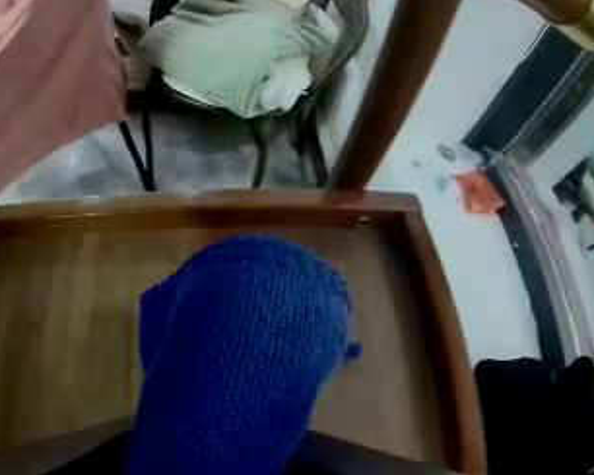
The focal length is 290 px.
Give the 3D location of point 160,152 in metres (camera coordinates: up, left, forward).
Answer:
(0.323, 0.471, 0.968)

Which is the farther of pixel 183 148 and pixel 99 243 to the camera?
pixel 183 148

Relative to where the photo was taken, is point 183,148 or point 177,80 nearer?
point 177,80

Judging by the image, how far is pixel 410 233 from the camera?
0.147 m

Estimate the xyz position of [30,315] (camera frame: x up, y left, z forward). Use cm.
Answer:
(-3.3, 11.3, 8.9)

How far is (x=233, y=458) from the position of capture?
61 mm

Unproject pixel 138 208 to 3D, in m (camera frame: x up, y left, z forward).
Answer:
(0.014, 0.067, 0.115)

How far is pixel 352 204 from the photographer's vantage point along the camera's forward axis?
144 mm

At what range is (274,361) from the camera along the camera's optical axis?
6.8cm

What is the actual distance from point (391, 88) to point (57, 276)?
160 mm

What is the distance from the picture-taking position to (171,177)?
0.931m

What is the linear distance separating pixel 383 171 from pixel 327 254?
594mm

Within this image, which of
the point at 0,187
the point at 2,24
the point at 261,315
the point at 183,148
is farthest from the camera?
the point at 183,148

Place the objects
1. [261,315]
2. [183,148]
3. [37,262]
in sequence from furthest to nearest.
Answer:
[183,148] → [37,262] → [261,315]

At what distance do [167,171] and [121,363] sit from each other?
37.90 inches

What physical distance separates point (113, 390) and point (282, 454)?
69 mm

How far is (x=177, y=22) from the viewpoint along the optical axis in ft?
1.893

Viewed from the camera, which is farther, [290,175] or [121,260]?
[290,175]

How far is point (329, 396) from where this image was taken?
4.33 inches

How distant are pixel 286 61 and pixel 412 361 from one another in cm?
62.5

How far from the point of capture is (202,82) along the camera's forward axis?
558 millimetres

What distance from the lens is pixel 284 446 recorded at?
0.225 feet

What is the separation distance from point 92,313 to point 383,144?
14.4 centimetres
